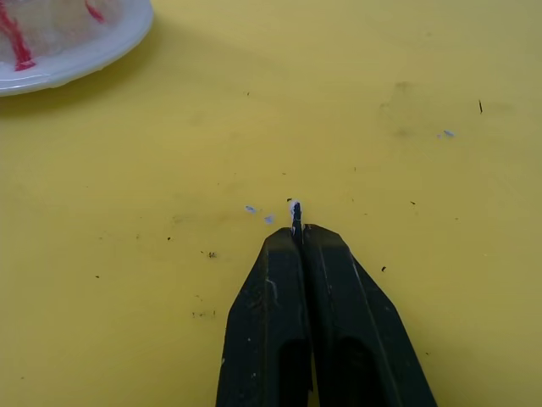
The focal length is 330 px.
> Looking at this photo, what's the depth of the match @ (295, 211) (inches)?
~4.4 inches
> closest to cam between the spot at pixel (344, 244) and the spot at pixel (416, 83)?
the spot at pixel (344, 244)
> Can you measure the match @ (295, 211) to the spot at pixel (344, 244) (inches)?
~1.2 inches
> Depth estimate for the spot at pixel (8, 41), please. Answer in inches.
~5.0 inches
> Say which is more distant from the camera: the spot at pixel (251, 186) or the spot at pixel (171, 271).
the spot at pixel (251, 186)
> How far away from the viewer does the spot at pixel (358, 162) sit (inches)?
~5.1 inches
